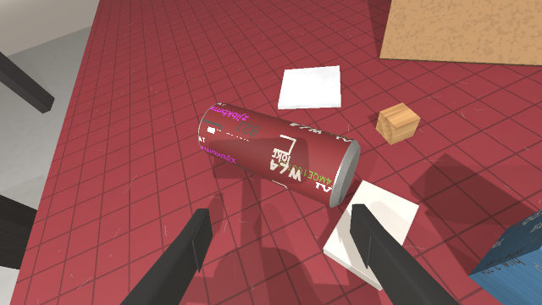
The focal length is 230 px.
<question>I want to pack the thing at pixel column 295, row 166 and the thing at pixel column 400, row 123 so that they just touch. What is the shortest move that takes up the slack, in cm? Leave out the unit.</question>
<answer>4.2</answer>
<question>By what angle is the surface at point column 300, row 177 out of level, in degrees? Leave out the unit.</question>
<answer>60</answer>
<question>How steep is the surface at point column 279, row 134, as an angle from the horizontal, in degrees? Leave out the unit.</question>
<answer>4</answer>
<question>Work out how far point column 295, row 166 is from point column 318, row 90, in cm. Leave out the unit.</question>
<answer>13.9</answer>
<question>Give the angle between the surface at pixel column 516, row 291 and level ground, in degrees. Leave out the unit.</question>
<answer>90</answer>
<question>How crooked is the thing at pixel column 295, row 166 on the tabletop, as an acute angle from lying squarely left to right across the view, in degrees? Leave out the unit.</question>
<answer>31</answer>
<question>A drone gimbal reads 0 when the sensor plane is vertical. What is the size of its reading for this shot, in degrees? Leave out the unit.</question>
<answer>51</answer>
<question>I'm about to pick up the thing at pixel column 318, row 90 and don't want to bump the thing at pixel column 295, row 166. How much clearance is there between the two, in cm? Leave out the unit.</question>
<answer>4.5</answer>
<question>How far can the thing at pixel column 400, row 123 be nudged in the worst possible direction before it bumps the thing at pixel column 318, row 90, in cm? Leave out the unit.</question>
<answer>4.6</answer>
